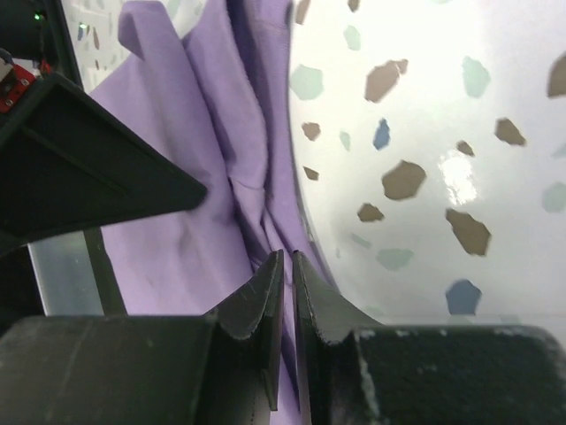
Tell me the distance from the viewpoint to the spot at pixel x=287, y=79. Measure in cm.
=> Looking through the camera, the spot at pixel x=287, y=79 is about 17.1 cm away.
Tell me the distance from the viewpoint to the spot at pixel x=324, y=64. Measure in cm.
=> Looking through the camera, the spot at pixel x=324, y=64 is about 15.4 cm away.
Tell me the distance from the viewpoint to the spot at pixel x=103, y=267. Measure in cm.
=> Looking through the camera, the spot at pixel x=103, y=267 is about 41.2 cm away.
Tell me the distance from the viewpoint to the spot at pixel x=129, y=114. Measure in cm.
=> Looking through the camera, the spot at pixel x=129, y=114 is about 24.4 cm away.
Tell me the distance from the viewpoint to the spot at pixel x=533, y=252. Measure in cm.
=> Looking through the camera, the spot at pixel x=533, y=252 is about 11.1 cm away.
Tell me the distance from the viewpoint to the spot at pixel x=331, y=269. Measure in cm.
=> Looking through the camera, the spot at pixel x=331, y=269 is about 17.2 cm away.
